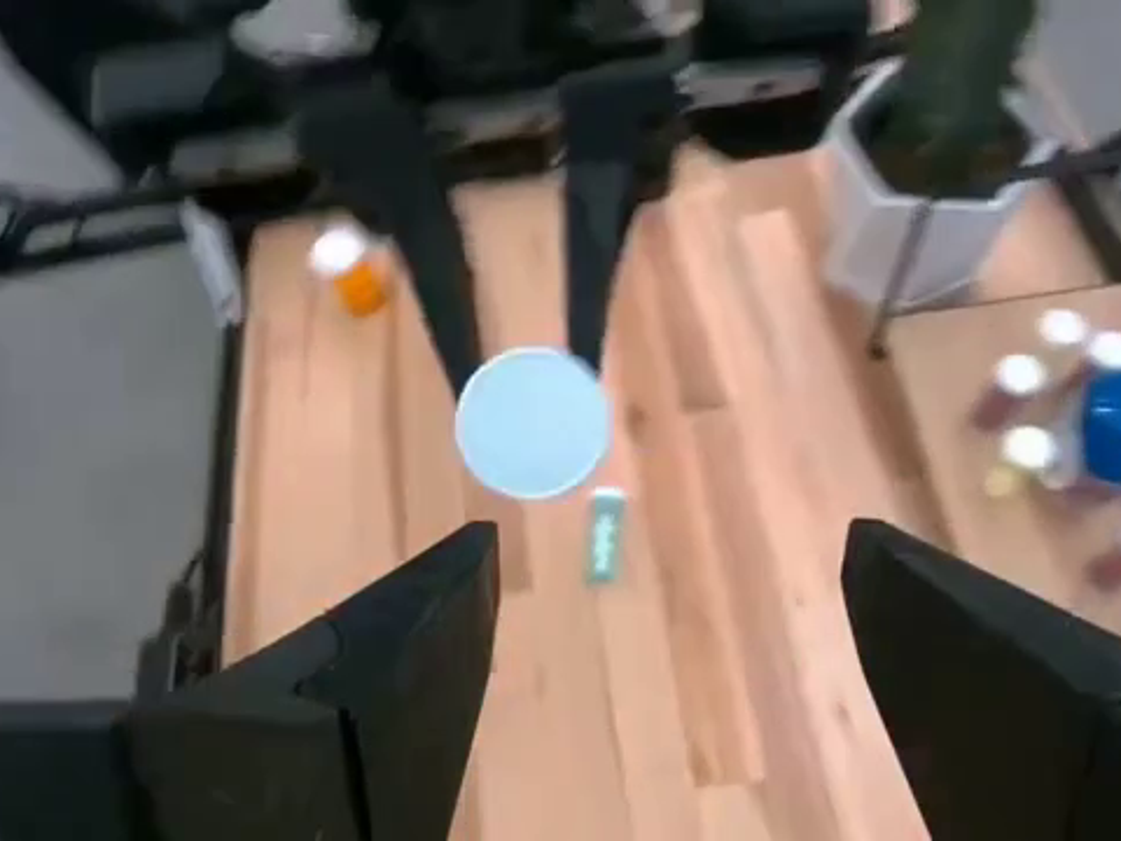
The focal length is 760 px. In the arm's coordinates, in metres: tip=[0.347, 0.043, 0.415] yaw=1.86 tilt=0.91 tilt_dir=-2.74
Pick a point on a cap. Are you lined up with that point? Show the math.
Cap: at (533, 424)
Going straight down, the gripper lands at: (720, 799)
Offset right in the image ~ -0.024 m
Offset up in the image ~ 0.027 m
Image right, in the arm's axes = (cos(yaw), sin(yaw)) = (cos(1.86), sin(1.86)) = (-0.285, 0.958)
Image up, in the arm's axes = (-sin(yaw), cos(yaw)) = (-0.958, -0.285)
Move = offset right * image right + offset up * image up = -0.024 * (-0.285, 0.958) + 0.027 * (-0.958, -0.285) = (-0.019, -0.031) m
Goal = tip + move = (0.347, 0.043) + (-0.019, -0.031) = (0.328, 0.012) m
Length of the move = sqrt((-0.019)**2 + (-0.031)**2) = 0.036 m
Lined up (within 0.02 m)? 0.036 >= 0.02, so no
